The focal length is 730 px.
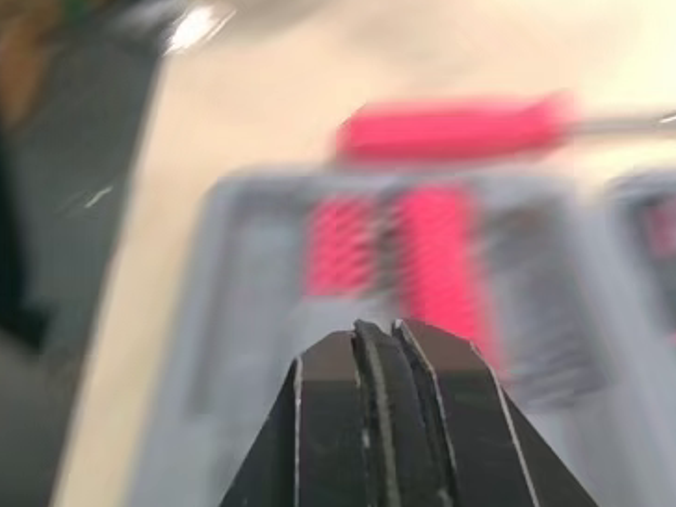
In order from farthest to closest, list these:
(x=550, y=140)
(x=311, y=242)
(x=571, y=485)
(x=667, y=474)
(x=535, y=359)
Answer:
(x=550, y=140) → (x=311, y=242) → (x=535, y=359) → (x=667, y=474) → (x=571, y=485)

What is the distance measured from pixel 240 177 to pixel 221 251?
41 mm

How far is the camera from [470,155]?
28.0cm

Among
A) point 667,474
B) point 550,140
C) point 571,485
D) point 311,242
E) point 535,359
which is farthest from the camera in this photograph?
point 550,140

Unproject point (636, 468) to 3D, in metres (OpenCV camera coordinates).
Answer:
(0.070, 0.050, 0.169)

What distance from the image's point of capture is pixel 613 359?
19.2cm

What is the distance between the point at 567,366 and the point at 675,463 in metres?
0.04

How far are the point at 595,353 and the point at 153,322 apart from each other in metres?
0.13

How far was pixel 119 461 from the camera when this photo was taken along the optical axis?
7.32 inches

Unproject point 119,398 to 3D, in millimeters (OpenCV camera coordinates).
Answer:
(-61, 40, 201)

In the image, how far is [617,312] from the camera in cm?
20.2

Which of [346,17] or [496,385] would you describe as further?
[346,17]

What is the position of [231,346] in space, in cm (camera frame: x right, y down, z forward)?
(-3.0, 2.6, 20.3)

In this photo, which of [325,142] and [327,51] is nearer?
[325,142]

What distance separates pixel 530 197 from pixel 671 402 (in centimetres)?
8.6

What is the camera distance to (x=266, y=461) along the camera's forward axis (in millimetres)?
68

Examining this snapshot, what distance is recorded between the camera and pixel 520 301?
21.8 cm

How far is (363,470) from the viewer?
64 millimetres

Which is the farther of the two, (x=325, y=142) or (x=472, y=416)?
(x=325, y=142)

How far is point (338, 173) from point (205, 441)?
0.381 ft

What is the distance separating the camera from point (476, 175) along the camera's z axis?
10.91 inches

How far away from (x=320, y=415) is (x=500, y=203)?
184 millimetres

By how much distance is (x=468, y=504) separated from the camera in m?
0.06
